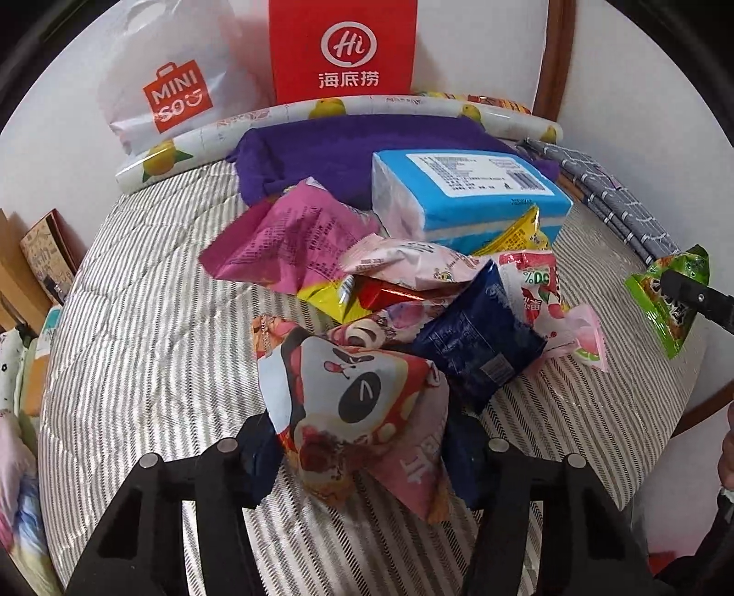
**Question:** How far away does the spot at <468, 532> sit from the point where this was shot? Give it in centimetres. No need to be exact. Answer in JSON.
**Answer:** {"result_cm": 10}

**Question:** How far away does the spot at <573, 256> sit from the point where this was shot? Give it in centimetres. No need to be exact. Answer in JSON.
**Answer:** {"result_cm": 22}

**Question:** How far away does the spot at <165, 282> sit from the point where this was shot? Give it in centimetres. No need to be exact. Answer in JSON.
**Answer:** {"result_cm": 19}

**Question:** How far away does the spot at <332, 488> sit from the point where this was shot? Give it in centimetres. No need to be exact. Answer in JSON.
**Answer:** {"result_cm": 8}

**Question:** How far away does the spot at <193, 181> sit from the point where this was shot? Give it in centimetres. No need to be exact. Answer in JSON.
**Answer:** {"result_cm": 29}

